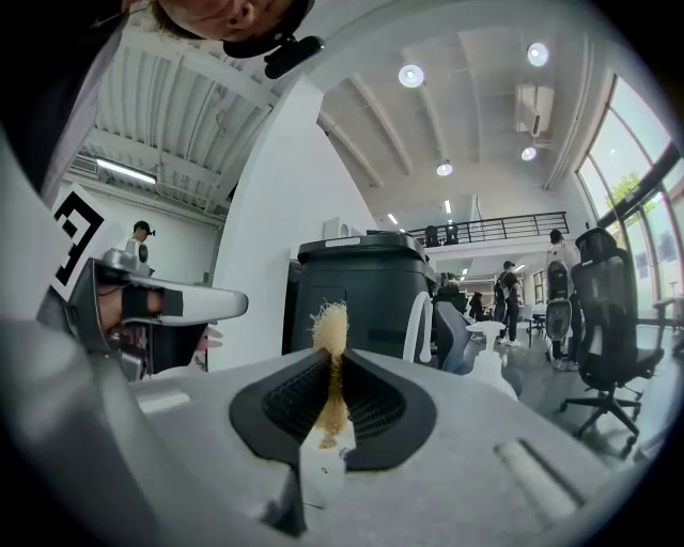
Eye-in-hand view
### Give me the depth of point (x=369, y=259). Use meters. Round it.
0.6 m from the camera.

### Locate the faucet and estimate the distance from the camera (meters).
This image doesn't seem to have a faucet in it.

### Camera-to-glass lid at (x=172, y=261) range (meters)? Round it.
No glass lid in view, so I can't say.

